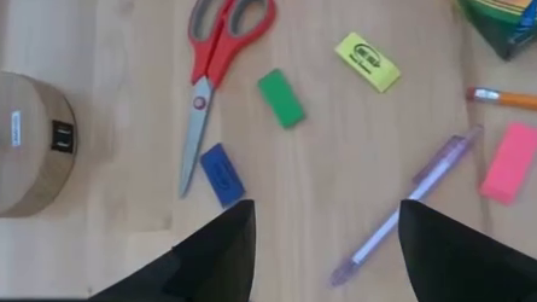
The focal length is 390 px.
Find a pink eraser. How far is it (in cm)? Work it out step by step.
Location: (520, 145)
Endpoints: (494, 200), (528, 126)
Size in the image = sqrt((528 - 494)^2 + (200 - 126)^2) = 81 px
Real size ≈ 5.0 cm
Depth = focal length * real size / size in the image = 390 * 5.0 / 81 = 24.1 cm
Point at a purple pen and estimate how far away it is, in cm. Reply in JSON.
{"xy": [448, 157], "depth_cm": 25.2}
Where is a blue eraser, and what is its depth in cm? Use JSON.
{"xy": [214, 160], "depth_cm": 31.2}
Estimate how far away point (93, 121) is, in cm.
37.0
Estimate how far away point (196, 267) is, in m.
0.068
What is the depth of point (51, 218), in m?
0.368
